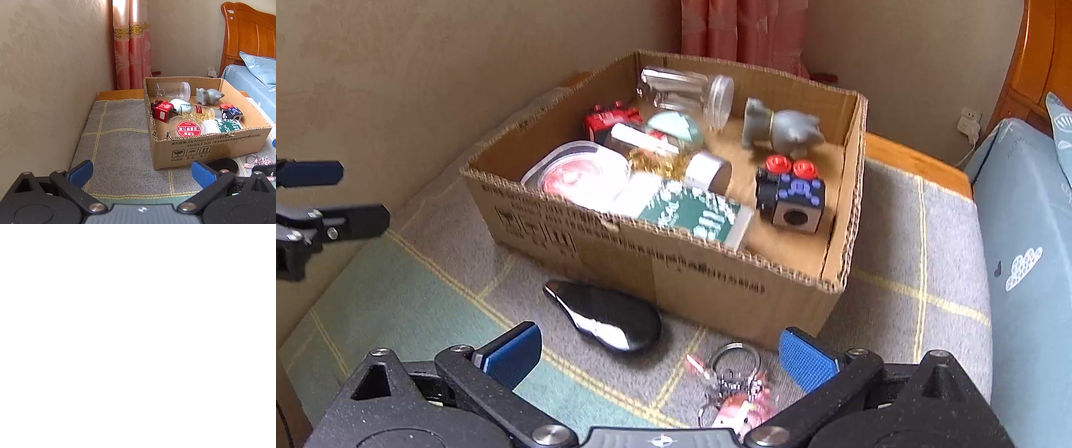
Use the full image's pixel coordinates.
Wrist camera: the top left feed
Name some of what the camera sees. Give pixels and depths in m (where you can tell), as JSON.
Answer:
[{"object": "box", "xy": [210, 149], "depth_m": 0.239}, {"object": "bottle", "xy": [198, 111], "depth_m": 0.302}, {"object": "grey checked cloth", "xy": [114, 143], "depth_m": 0.318}, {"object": "red cube", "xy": [162, 110], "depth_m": 0.332}, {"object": "red-lidded tub", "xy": [185, 128], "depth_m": 0.271}, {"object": "clear jar", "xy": [173, 90]}]

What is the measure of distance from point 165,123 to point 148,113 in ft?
0.189

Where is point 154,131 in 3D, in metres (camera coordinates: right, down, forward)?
(0.025, 0.029, 0.234)

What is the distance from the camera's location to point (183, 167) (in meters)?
0.260

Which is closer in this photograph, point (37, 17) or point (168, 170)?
point (37, 17)

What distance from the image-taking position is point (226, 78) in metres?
1.201

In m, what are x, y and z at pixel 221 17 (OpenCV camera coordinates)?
(0.770, -0.920, 1.103)

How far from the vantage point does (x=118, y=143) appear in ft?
1.040

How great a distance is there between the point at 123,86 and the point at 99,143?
0.522 m

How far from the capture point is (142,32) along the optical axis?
2.467 feet

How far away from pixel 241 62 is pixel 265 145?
3.957ft

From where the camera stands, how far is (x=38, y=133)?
190mm

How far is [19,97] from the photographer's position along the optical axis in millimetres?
152

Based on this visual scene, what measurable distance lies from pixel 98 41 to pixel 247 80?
101.0 centimetres

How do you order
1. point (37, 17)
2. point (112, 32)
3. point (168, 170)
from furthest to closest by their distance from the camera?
point (112, 32), point (168, 170), point (37, 17)

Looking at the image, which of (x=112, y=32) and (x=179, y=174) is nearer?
(x=179, y=174)

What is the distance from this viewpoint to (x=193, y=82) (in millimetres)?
436

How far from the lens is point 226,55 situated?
3.785 ft
